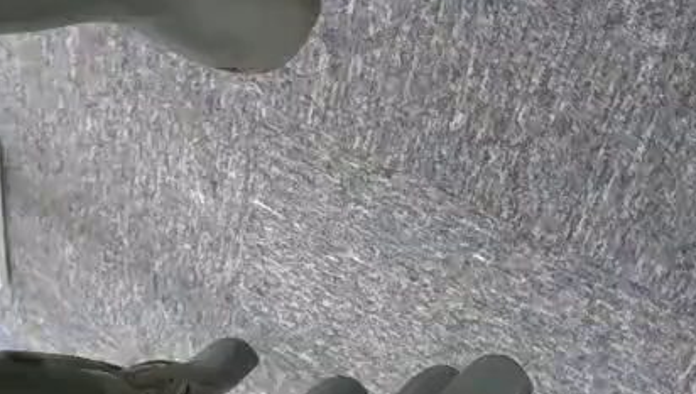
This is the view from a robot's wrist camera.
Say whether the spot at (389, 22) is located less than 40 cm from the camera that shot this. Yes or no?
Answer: No.
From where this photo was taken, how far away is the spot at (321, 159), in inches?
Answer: Roughly 32.4 in.
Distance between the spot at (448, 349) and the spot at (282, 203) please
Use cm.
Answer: Roughly 25.9 cm.
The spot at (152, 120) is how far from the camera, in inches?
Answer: Roughly 37.7 in.
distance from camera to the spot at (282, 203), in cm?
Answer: Roughly 87.9 cm.
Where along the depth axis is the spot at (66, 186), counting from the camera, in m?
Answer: Roughly 1.120 m.
